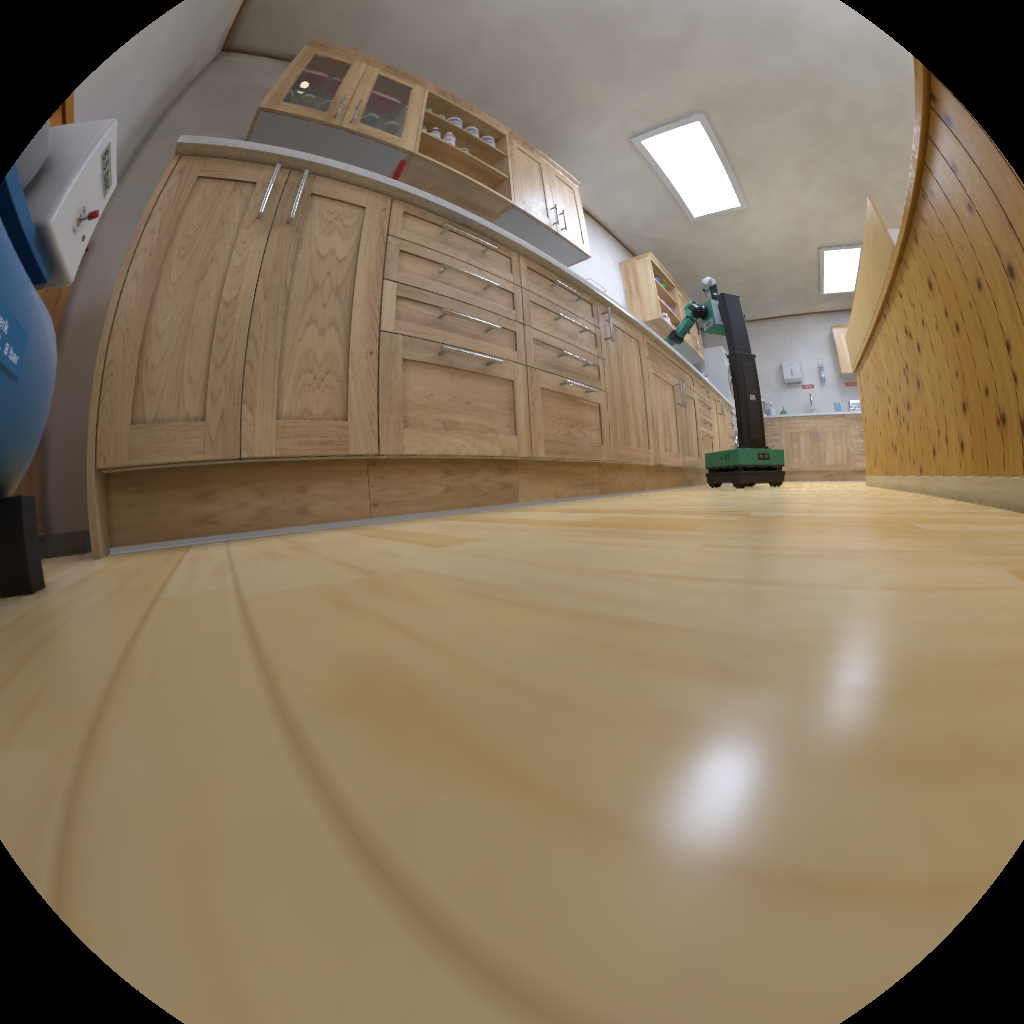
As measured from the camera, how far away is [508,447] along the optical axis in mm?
1024

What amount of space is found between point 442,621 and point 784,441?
5378 millimetres

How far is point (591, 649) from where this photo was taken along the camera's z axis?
138 mm

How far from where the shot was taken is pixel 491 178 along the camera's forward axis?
1.357m

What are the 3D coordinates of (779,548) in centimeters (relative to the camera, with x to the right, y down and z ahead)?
(24.9, 3.4, 27.7)

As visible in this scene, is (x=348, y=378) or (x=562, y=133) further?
(x=562, y=133)

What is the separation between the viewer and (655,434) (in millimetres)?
1807

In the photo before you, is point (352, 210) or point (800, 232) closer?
point (352, 210)

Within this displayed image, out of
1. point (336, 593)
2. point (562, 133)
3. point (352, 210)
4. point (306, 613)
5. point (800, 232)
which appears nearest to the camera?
point (306, 613)

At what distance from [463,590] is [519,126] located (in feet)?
9.779

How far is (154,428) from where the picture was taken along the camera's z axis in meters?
0.404

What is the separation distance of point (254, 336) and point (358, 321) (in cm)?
23.7

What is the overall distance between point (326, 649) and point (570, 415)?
122.0 cm

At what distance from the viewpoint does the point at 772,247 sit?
2.500 metres

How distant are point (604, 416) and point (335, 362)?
3.471 ft

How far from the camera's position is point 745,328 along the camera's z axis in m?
1.872

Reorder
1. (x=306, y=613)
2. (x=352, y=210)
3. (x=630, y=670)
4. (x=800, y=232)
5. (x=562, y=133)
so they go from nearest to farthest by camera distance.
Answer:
(x=630, y=670) → (x=306, y=613) → (x=352, y=210) → (x=562, y=133) → (x=800, y=232)

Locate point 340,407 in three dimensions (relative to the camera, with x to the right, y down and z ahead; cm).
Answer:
(-35.5, -21.6, 68.1)

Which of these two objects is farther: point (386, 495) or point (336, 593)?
point (386, 495)

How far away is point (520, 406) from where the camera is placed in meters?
1.058

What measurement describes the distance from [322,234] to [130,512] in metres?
0.715

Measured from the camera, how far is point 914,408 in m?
0.744

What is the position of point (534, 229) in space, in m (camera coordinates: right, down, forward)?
(0.124, -1.559, 1.602)
